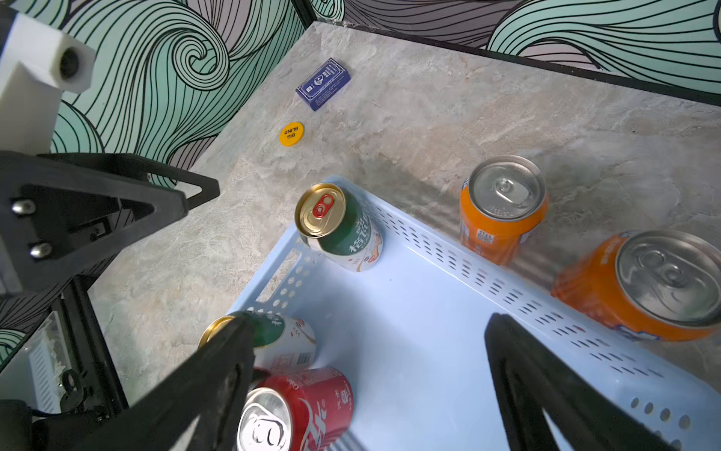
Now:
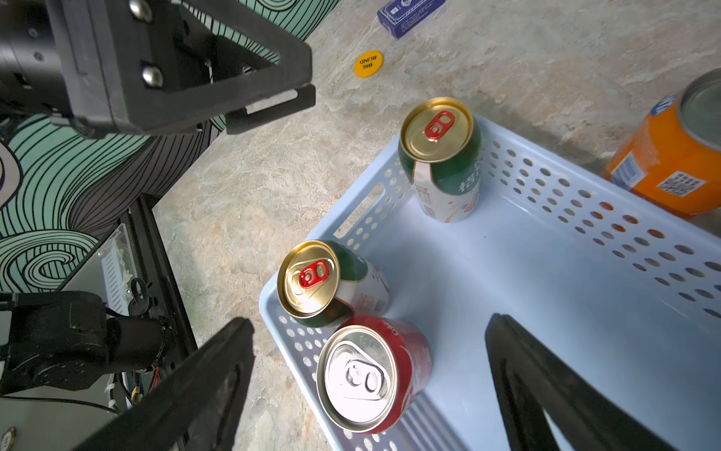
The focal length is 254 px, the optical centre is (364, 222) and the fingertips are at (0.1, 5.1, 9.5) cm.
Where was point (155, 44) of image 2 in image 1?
[41, 226]
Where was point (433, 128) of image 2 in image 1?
[318, 209]
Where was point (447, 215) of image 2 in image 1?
[354, 267]
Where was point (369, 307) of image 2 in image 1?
[288, 363]
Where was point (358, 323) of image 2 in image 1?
[264, 385]
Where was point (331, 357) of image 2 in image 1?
[242, 420]
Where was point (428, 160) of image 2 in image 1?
[316, 235]
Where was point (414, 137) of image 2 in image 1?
[305, 217]
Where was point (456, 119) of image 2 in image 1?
[335, 199]
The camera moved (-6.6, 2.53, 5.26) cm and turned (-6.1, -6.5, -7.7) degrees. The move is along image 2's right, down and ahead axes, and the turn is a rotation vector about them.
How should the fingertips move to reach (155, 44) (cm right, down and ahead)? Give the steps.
Match in image 1: (41, 226)
Lens distortion: small, but non-square pixels can throw off triangulation
Depth: about 10.9 cm
Right of the camera: about -9.0 cm
Down from the camera: about -7.2 cm
From the fingertips = (right, down, depth) - fingertips = (-9.0, -7.2, 10.9) - (0.1, 5.1, 9.5) = (-9.1, -12.3, 1.4) cm
Is that point where the fingertips would close? no
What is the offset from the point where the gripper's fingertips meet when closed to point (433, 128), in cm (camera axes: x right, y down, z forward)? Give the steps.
Match in image 1: (318, 209)
Lens distortion: small
Corrected for the turn = (318, 209) rotated by (6.1, 6.5, 7.7) degrees = (351, 178)
Shift in x = 351 - 433 = -82 px
Pixels from centre = 351 - 364 = -13 px
Depth = (focal length * move right - pixels from centre * move ahead) / shift = (254 * (-6.6) - (-13) * 5.26) / (-82) = (-1676.4 - (-68.38)) / (-82) = -1608.02 / (-82) = 19.6 cm
Right of the camera: about 5.3 cm
Down from the camera: about -6.8 cm
From the fingertips = (right, down, depth) - fingertips = (5.3, -6.8, 19.6) - (0.1, 5.1, 9.5) = (5.2, -11.9, 10.1) cm
Is that point where the fingertips would close? no
